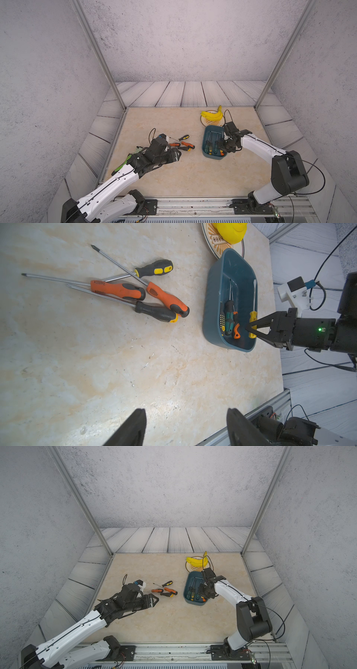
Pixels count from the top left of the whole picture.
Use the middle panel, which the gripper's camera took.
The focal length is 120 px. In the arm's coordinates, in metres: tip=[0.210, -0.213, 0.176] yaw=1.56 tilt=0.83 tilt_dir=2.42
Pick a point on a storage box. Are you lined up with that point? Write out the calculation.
Storage box: at (211, 310)
Where the gripper would land if lowered straight down: (131, 379)
Error right in the image ≈ 0.168 m
Error up in the image ≈ 0.144 m
Image right, in the arm's axes = (cos(yaw), sin(yaw)) = (cos(1.56), sin(1.56)) = (0.011, 1.000)
Image up, in the arm's axes = (-sin(yaw), cos(yaw)) = (-1.000, 0.011)
Move = error right × image right + error up × image up = 0.168 × (0.011, 1.000) + 0.144 × (-1.000, 0.011) = (-0.142, 0.170) m
New position = tip + move = (0.210, -0.213) + (-0.142, 0.170) = (0.068, -0.043) m
Length of the move = √((-0.142)² + 0.170²) = 0.222 m
Lined up (within 0.02 m)? 0.222 ≥ 0.02, so no
